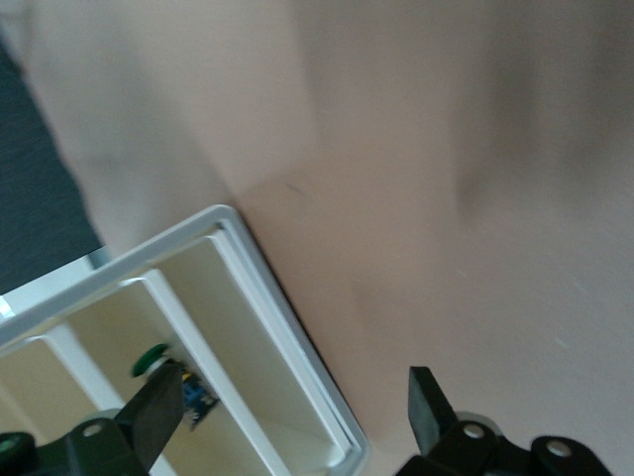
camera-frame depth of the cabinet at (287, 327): 34.7 cm
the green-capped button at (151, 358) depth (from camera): 34.0 cm
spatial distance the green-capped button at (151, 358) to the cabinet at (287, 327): 12.5 cm
